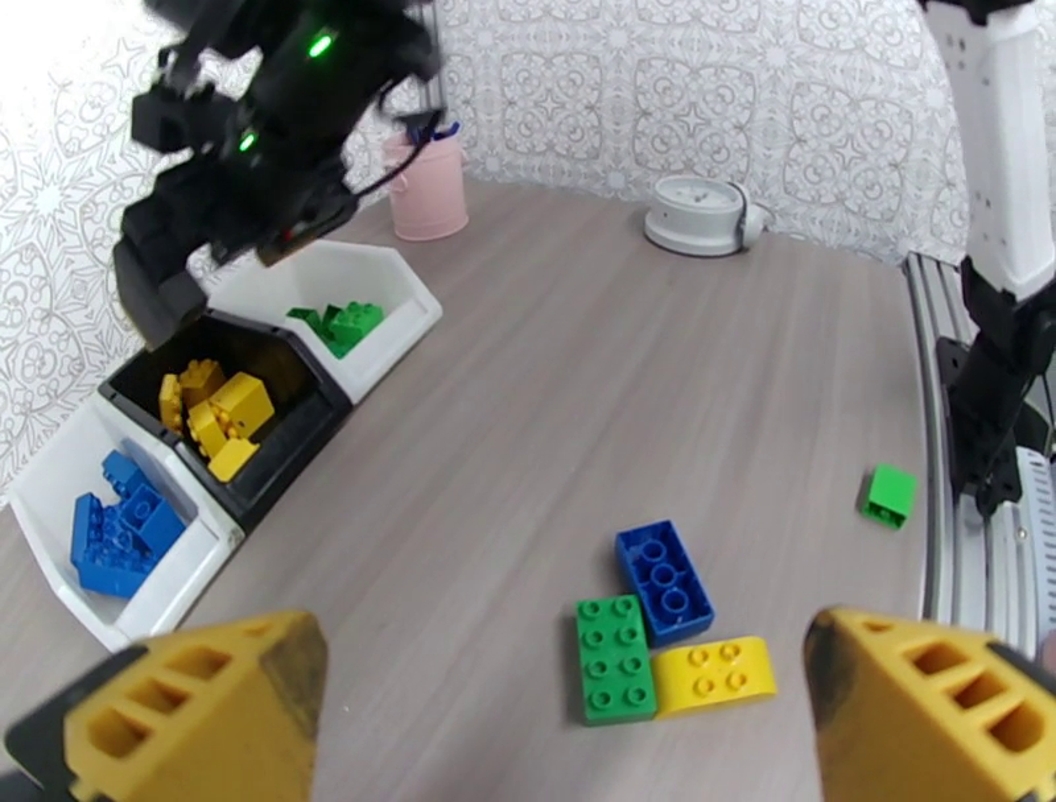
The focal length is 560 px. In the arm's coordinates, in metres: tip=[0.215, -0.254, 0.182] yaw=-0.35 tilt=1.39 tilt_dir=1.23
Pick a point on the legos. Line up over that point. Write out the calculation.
Legos: at (664, 581)
Going straight down, the gripper lands at: (574, 790)
Error right in the picture ≈ 0.050 m
Error up in the picture ≈ 0.109 m
Picture right, in the arm's axes = (cos(yaw), sin(yaw)) = (cos(-0.35), sin(-0.35)) = (0.939, -0.343)
Picture up, in the arm's axes = (-sin(yaw), cos(yaw)) = (0.343, 0.939)
Move = error right · picture right + error up · picture up = 0.050 · (0.939, -0.343) + 0.109 · (0.343, 0.939) = (0.084, 0.085) m
Target = tip + move = (0.215, -0.254) + (0.084, 0.085) = (0.299, -0.169) m
Length of the move = √(0.084² + 0.085²) = 0.120 m
Lined up already (within 0.02 m)? 0.120 ≥ 0.02, so no
